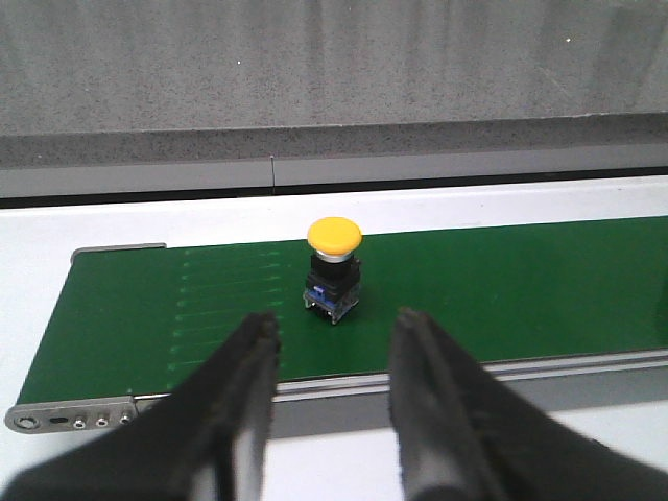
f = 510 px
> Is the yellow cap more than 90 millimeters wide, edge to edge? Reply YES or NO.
NO
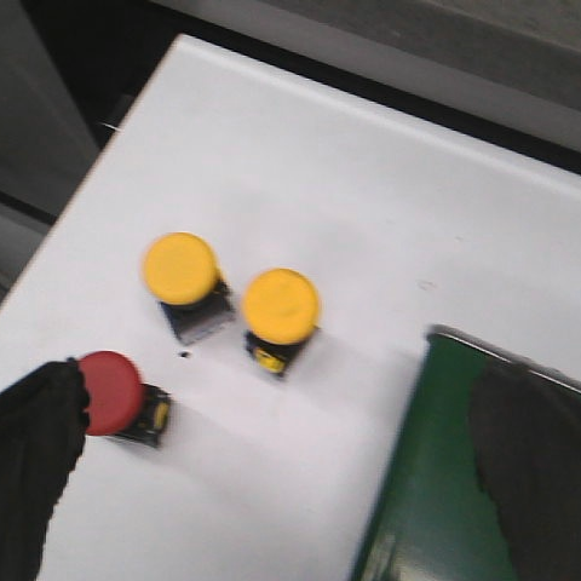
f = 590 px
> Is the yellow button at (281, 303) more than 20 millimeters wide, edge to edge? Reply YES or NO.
YES
